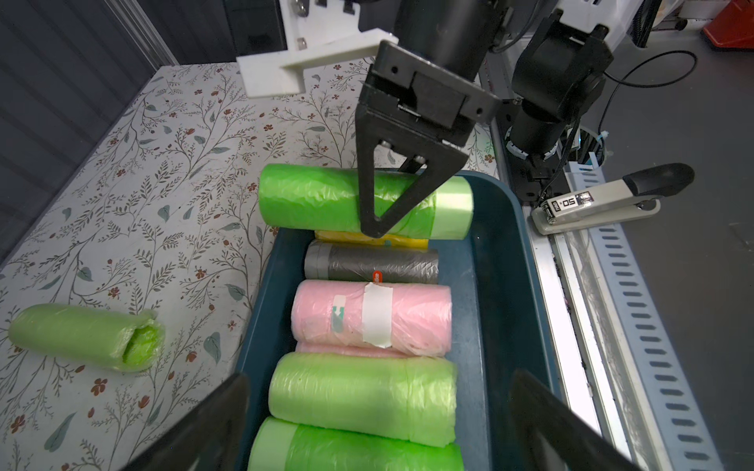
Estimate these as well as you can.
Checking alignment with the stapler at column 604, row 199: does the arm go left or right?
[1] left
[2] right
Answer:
[2]
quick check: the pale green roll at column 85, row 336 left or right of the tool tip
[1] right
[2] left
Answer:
[2]
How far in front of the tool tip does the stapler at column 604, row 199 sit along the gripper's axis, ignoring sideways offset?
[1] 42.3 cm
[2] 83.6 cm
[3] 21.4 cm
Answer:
[3]
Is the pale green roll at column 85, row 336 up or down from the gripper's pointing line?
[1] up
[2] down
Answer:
[2]
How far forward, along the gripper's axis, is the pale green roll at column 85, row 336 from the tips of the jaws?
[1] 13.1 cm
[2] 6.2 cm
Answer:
[1]
